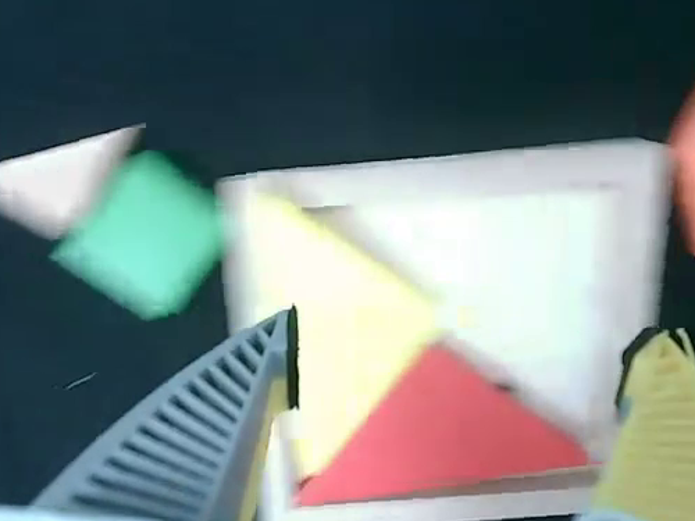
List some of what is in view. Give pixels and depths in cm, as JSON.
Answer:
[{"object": "red triangle", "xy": [445, 428], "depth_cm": 21.8}, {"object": "pale triangle", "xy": [41, 177], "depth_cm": 19.3}, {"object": "green square", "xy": [146, 232], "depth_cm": 19.5}, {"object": "yellow triangle", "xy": [334, 321], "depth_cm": 20.7}, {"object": "square wooden tray", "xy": [458, 163], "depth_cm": 19.3}]

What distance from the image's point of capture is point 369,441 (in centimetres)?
21.9

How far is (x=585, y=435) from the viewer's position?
0.723 ft

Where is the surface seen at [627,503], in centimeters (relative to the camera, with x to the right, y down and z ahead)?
(3.6, 3.2, 8.3)

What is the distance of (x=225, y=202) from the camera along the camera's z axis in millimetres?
195

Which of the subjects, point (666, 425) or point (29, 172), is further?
point (29, 172)

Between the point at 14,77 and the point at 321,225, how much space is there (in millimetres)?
101

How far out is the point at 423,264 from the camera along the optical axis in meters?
0.20

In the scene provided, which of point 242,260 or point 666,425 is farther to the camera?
point 242,260

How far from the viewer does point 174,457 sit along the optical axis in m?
0.09

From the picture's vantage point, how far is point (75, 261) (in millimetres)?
202

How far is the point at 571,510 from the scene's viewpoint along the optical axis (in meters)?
0.23

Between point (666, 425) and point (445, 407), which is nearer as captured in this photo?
point (666, 425)

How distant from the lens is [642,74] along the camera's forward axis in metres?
0.19

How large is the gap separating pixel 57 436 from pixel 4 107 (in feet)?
0.37

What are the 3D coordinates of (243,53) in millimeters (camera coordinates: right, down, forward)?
(-31, -61, 184)

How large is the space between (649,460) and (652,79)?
13.6 cm

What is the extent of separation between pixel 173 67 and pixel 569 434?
177 mm
